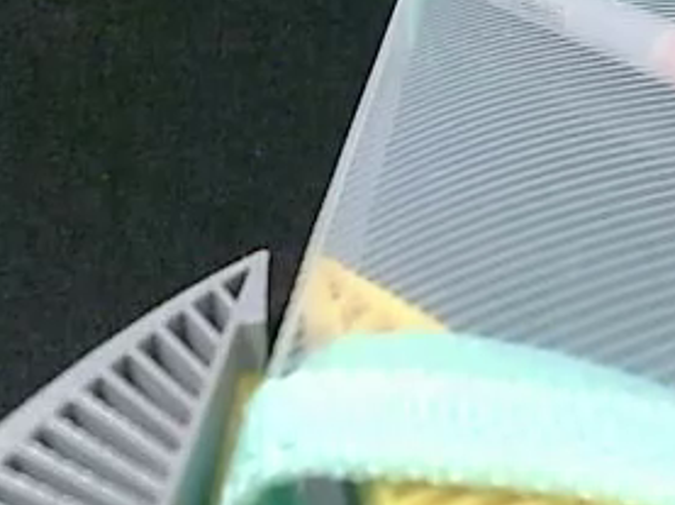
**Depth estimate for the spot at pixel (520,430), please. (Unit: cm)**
About 9.1 cm from the camera.

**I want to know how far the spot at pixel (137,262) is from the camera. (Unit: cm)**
I'd estimate 26.9 cm.

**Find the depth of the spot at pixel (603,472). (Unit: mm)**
Its depth is about 88 mm.

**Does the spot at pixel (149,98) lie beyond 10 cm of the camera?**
yep

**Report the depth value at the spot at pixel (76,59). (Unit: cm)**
Close to 26.3 cm.

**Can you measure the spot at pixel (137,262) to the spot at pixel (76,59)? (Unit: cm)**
I get 5.1 cm.

